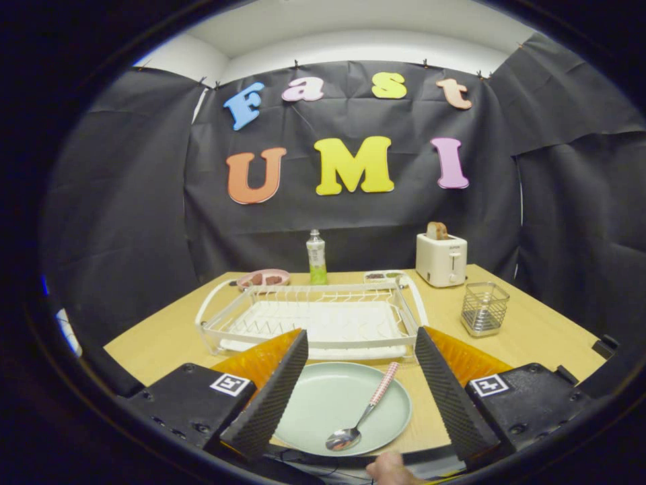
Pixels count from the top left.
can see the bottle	1
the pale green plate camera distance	21.0 centimeters
